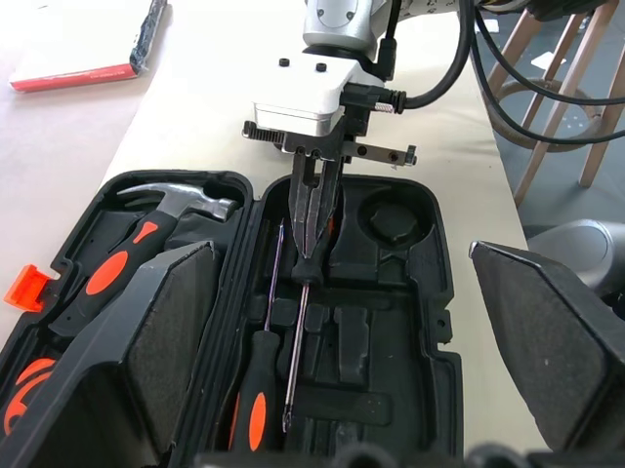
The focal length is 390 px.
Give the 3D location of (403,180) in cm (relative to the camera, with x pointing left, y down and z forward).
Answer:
(-7.0, -4.3, 29.3)

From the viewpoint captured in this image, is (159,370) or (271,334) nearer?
(159,370)

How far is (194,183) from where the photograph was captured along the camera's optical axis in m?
0.307

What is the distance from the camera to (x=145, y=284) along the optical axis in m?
0.072

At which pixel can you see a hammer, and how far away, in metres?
(147,224), 0.283 metres

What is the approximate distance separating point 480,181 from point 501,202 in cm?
2.5

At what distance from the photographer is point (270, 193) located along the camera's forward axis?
11.39 inches

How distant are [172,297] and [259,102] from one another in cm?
12.6

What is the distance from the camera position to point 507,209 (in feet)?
1.000

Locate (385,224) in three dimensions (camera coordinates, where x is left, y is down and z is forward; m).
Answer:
(-0.054, -0.009, 0.286)

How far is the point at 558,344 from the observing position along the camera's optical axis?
0.068 meters

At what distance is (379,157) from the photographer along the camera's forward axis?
0.237 m

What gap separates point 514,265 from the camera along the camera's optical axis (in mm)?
83

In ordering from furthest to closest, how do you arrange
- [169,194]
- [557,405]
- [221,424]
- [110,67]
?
[110,67]
[169,194]
[221,424]
[557,405]

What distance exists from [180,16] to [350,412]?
50.6 cm

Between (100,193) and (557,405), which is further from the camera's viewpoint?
(100,193)

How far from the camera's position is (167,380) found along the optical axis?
0.234 feet

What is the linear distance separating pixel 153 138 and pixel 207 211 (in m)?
0.111

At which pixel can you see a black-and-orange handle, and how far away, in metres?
(256, 410), 0.215 metres
